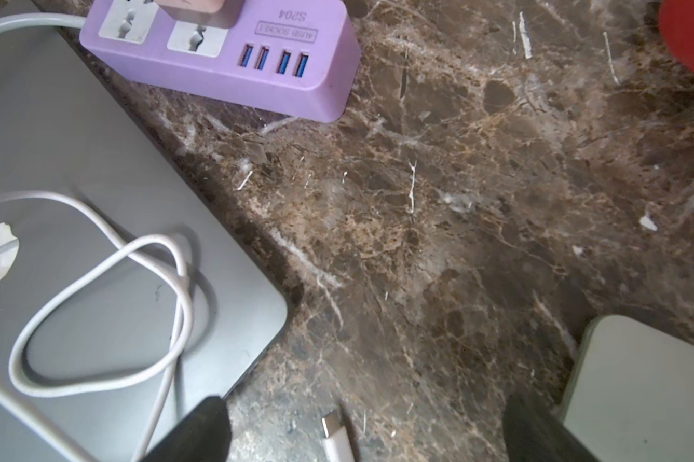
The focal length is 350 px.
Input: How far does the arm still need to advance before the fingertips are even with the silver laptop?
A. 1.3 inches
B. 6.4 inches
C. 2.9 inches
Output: B
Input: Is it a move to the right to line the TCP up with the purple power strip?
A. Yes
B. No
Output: B
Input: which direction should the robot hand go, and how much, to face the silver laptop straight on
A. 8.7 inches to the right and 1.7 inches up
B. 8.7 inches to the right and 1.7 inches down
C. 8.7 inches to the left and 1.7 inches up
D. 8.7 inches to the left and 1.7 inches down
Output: C
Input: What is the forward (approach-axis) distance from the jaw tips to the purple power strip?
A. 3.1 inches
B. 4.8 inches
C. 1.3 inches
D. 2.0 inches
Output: B
